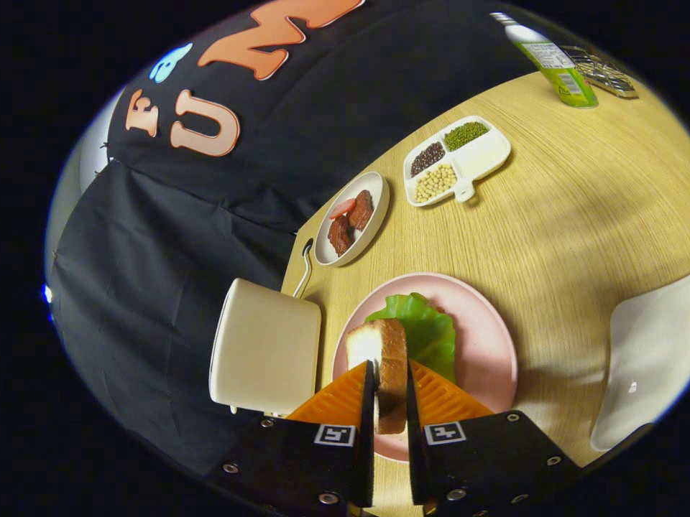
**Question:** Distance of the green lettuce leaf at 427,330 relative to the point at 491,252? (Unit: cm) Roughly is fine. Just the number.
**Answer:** 10

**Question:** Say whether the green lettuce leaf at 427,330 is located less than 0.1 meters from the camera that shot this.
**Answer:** No.

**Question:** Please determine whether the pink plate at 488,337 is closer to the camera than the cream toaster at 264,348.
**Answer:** Yes.

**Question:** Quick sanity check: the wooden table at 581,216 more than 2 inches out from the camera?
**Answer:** Yes.

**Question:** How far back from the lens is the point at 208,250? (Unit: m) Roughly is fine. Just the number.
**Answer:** 0.90

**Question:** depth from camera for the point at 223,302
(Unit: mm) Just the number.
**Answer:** 872

